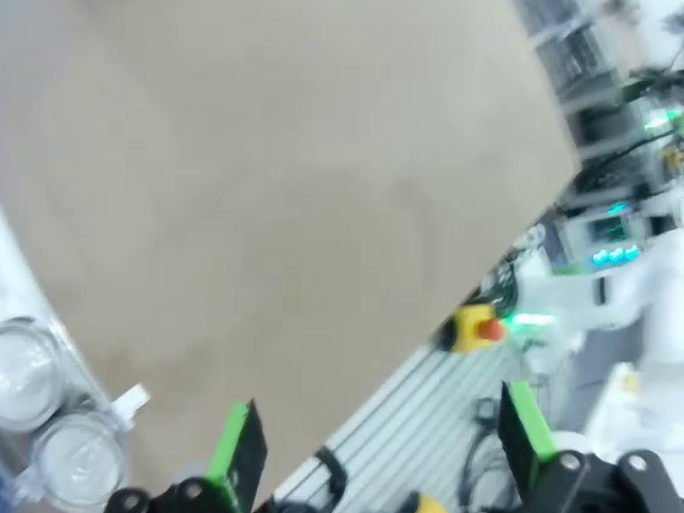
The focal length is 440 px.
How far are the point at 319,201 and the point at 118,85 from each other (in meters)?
0.24

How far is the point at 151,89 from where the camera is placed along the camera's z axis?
0.37m

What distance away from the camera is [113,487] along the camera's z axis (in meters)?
0.19

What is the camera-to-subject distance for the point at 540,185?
75.7cm

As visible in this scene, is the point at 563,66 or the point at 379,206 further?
the point at 563,66

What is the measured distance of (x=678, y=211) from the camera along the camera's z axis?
6.760 feet

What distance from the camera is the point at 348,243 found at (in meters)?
0.49

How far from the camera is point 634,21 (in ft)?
7.30

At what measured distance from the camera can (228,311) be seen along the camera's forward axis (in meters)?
0.40

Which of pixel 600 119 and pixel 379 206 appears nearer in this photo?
pixel 379 206

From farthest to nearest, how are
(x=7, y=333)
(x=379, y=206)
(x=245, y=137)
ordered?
(x=379, y=206) > (x=245, y=137) > (x=7, y=333)

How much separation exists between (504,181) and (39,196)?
0.65m

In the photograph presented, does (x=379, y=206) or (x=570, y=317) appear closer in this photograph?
(x=379, y=206)

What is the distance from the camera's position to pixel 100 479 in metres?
0.19

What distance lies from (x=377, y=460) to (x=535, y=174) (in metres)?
0.57

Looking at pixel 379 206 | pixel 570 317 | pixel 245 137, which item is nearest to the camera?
pixel 245 137

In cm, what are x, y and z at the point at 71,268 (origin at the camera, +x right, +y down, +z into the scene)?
(-22.5, 0.7, 32.1)

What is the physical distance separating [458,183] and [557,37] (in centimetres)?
232.3

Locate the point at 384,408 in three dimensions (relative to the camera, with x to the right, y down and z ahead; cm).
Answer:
(6.6, 23.9, 66.7)

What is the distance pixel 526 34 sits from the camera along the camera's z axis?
2.698ft

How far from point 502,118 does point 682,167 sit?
2.14m

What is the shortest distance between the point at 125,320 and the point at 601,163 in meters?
2.74

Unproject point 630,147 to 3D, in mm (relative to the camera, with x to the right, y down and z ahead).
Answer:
(1600, -635, 2061)
